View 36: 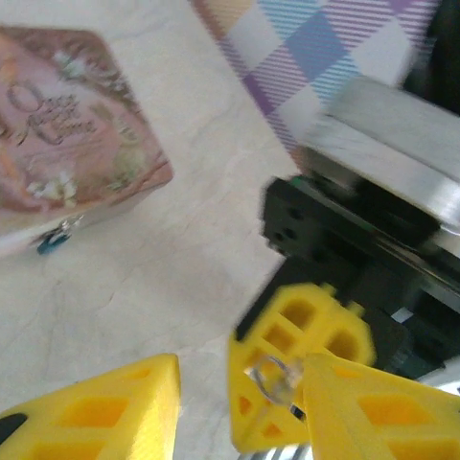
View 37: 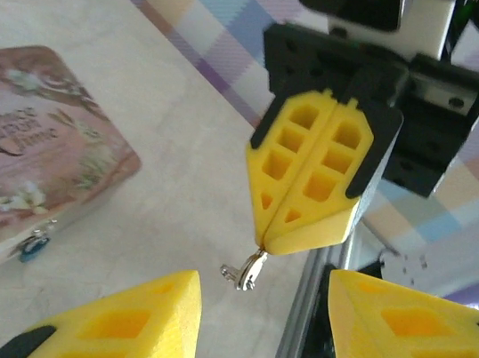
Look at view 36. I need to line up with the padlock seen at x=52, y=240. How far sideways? Left by 0.165 m.
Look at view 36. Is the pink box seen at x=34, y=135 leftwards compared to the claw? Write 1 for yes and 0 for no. 1
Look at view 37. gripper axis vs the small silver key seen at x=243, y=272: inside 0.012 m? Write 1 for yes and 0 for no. 0
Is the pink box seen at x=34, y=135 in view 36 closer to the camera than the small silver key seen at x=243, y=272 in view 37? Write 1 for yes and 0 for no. 0
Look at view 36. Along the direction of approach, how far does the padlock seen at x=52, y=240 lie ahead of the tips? ~0.226 m.
